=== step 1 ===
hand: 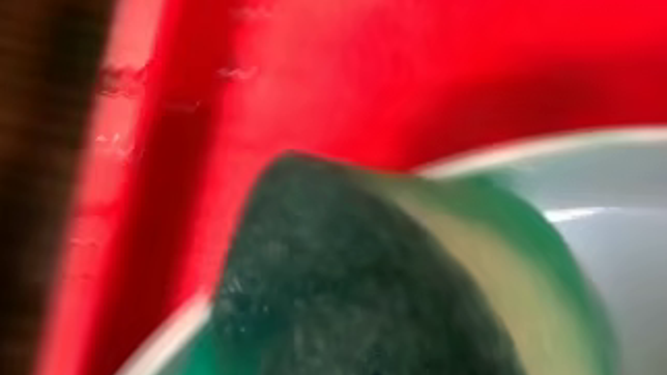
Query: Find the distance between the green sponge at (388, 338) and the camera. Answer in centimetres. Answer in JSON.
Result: {"estimate_cm": 8.2}
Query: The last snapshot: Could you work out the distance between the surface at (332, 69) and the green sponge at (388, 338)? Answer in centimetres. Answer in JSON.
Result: {"estimate_cm": 4.5}
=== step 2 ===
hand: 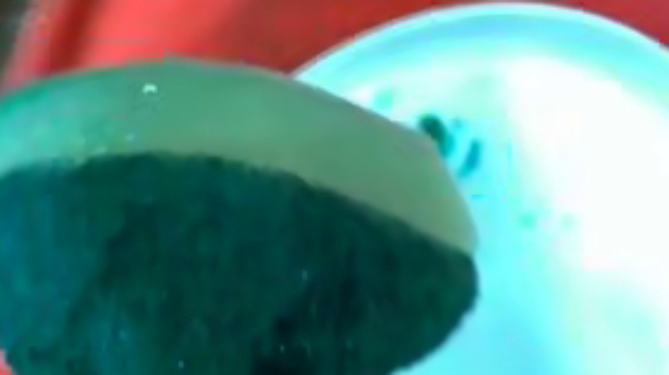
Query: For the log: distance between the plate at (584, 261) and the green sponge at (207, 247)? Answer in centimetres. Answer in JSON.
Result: {"estimate_cm": 18.4}
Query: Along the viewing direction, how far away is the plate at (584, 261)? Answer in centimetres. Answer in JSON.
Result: {"estimate_cm": 23.6}
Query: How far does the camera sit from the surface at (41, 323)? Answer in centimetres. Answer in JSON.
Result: {"estimate_cm": 7.6}
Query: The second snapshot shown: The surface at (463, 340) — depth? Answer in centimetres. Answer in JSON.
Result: {"estimate_cm": 23.1}
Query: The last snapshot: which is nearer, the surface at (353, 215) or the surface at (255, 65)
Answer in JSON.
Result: {"estimate": "surface at (353, 215)"}
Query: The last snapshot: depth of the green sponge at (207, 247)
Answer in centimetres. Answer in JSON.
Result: {"estimate_cm": 7.3}
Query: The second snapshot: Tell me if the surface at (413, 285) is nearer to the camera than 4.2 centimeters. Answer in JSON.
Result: {"estimate": false}
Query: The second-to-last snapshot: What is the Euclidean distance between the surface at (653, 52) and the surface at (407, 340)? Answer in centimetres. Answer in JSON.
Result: {"estimate_cm": 6.3}
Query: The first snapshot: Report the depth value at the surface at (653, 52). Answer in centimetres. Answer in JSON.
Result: {"estimate_cm": 10.8}
